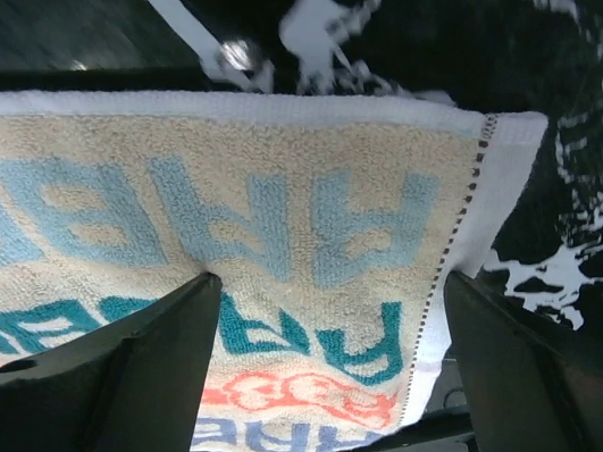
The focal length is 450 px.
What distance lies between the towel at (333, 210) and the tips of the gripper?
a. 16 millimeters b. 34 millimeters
b
